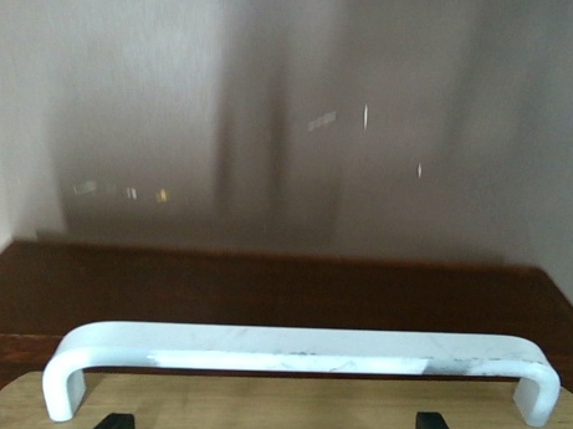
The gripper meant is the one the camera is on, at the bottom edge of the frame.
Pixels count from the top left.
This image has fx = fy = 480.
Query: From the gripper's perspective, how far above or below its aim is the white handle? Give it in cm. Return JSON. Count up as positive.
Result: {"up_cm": 3.2}
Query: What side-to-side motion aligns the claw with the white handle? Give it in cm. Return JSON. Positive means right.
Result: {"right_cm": -5.0}
